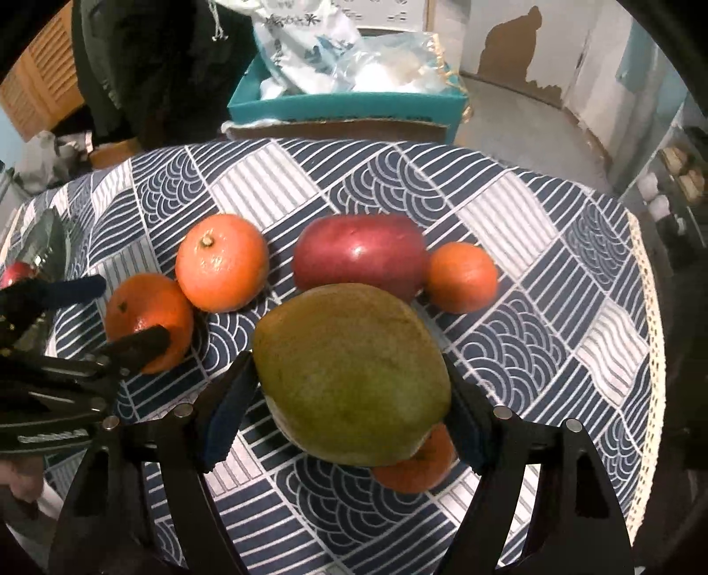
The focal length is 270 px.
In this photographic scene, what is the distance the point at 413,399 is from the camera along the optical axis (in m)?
0.08

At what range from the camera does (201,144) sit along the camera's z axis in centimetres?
22.3

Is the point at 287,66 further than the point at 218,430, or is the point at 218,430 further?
the point at 287,66

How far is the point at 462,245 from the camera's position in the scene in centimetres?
14.9

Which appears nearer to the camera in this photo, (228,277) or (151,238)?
(228,277)

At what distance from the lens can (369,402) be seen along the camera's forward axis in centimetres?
7.5

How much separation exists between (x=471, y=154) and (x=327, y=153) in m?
0.12

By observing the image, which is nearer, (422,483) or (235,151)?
(422,483)

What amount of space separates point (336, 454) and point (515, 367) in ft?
0.46

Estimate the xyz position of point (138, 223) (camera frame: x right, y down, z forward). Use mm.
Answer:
(-194, -60, 202)

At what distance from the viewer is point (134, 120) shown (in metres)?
0.36

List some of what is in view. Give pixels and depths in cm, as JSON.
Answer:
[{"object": "green-yellow mango", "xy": [352, 374], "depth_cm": 7.7}]

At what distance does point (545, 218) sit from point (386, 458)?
0.22 m

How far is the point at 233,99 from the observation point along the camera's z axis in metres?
0.31

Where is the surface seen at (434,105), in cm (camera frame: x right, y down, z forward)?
(12.8, -25.1, 30.4)

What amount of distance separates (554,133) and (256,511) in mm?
1513

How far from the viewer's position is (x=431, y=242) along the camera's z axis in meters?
0.19

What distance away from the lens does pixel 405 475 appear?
0.10 m
